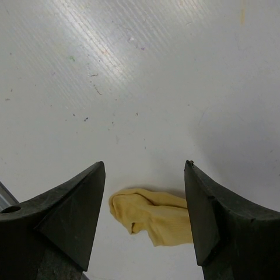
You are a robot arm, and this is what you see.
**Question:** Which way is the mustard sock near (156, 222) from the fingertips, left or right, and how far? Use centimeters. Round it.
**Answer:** Close to 1 cm right.

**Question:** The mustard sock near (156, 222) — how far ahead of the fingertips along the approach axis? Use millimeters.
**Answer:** The mustard sock near (156, 222): 18 mm.

